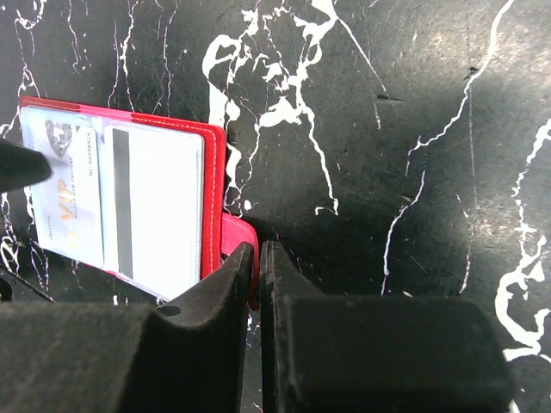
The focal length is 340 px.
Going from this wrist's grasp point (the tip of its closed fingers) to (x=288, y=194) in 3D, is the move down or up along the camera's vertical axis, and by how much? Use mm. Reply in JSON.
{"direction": "up", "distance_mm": 24}

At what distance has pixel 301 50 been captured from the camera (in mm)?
129

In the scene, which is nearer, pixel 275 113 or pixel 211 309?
pixel 211 309

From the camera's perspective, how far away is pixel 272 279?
0.098 m

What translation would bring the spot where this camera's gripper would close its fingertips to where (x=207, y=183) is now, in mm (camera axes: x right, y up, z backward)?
(-24, 29, -10)

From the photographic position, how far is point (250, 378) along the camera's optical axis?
0.191 meters

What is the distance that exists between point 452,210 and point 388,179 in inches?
0.97

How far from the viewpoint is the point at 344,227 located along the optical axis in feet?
0.461

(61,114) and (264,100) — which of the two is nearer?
(264,100)

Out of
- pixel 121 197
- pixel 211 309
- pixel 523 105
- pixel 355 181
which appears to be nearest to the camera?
pixel 211 309

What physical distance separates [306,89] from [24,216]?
0.247 meters

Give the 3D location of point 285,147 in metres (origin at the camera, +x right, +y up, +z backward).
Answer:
(0.004, 0.026, -0.143)

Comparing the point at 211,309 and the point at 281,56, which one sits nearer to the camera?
the point at 211,309

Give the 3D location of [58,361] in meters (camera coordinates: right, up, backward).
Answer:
(-0.020, -0.014, -0.030)

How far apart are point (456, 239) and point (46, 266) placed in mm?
286

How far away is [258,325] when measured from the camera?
17.7 cm

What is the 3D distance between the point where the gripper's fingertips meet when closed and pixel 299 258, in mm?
19

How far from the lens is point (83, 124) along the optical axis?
0.183 m

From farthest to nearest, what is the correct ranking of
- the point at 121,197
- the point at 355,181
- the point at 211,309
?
the point at 121,197 → the point at 355,181 → the point at 211,309

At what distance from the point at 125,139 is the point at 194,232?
60 mm

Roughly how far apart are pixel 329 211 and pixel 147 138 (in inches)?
3.79

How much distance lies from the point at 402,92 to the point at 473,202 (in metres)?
0.045

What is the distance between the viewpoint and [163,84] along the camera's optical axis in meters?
0.164

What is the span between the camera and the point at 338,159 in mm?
134

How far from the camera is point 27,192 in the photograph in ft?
0.812

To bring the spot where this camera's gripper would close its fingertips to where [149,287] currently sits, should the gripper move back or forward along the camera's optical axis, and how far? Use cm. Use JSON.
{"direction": "forward", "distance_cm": 4.6}

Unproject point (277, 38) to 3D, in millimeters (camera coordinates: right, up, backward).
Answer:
(1, 67, -132)
